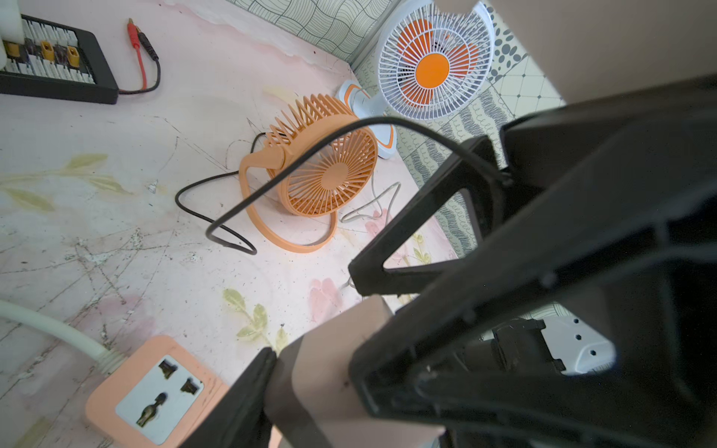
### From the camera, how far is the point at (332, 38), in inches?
About 27.4 inches.

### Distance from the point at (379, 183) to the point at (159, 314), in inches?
About 16.9 inches.

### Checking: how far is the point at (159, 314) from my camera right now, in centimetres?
About 19.9 centimetres.

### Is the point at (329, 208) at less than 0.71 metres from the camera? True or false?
True.

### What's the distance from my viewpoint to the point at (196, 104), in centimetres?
About 31.4 centimetres.

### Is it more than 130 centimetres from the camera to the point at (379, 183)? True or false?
False.

